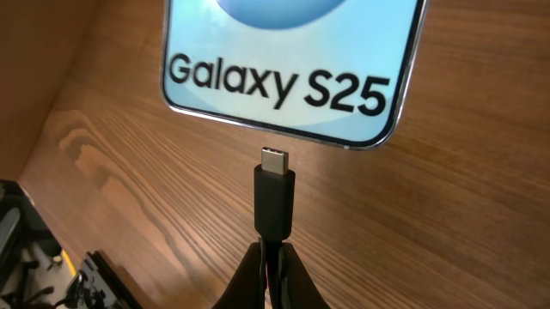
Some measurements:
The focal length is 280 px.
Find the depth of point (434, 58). 28.2 centimetres.
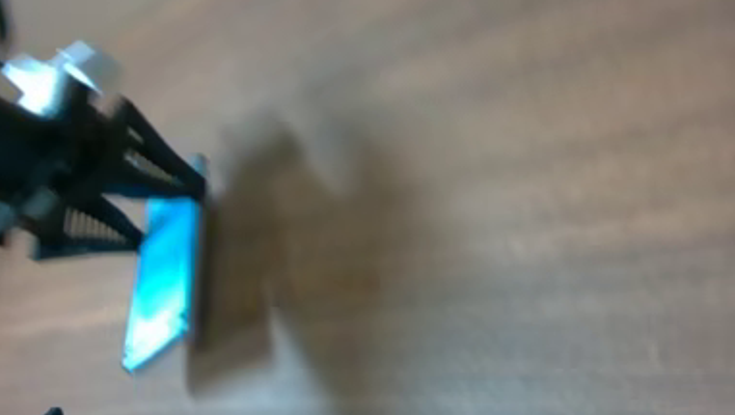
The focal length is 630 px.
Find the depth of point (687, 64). 28.0 centimetres.
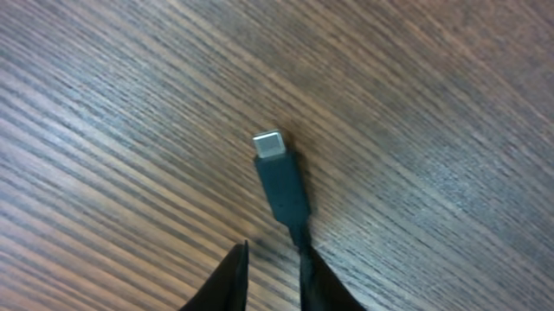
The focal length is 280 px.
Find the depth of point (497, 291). 9.7 centimetres.
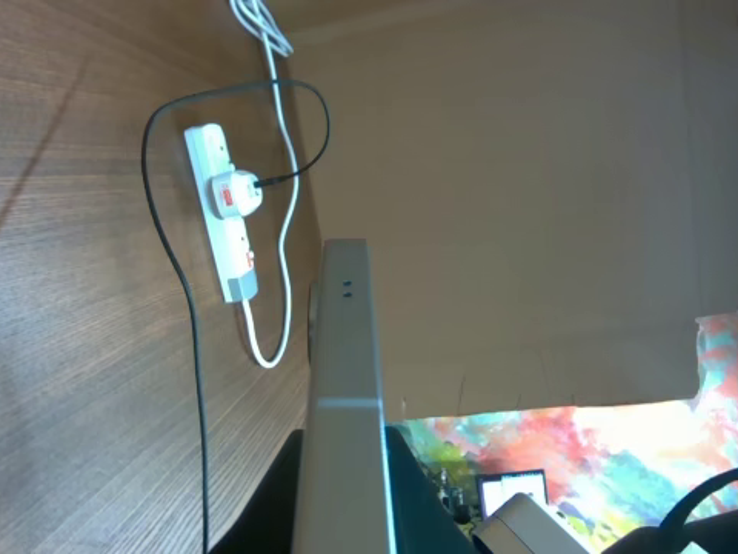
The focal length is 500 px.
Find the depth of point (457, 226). 92.1 centimetres.
